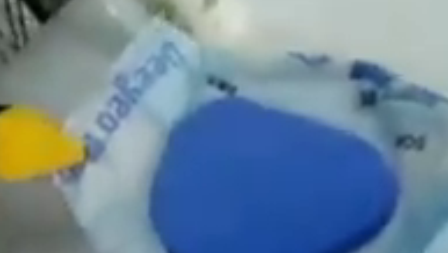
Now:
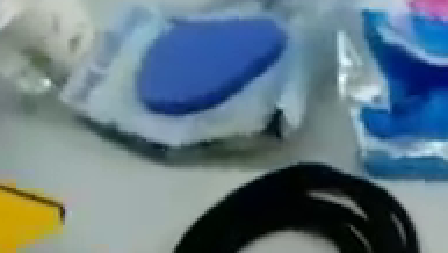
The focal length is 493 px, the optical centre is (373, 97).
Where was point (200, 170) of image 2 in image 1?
hidden
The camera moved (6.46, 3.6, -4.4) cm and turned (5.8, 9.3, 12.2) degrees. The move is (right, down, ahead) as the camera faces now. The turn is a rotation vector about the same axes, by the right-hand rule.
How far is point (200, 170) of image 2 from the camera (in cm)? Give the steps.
Same point in image 1: hidden, so can't triangulate
Depth ≈ 23.0 cm
